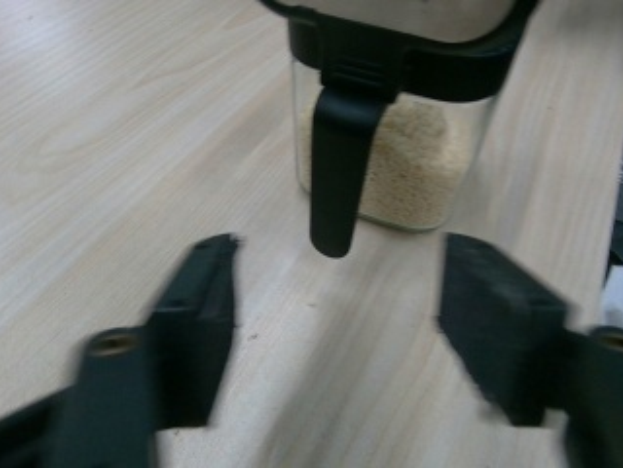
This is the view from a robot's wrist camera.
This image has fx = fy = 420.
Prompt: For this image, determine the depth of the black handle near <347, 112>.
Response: 11.6cm.

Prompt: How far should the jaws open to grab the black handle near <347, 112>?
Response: 1.6cm.

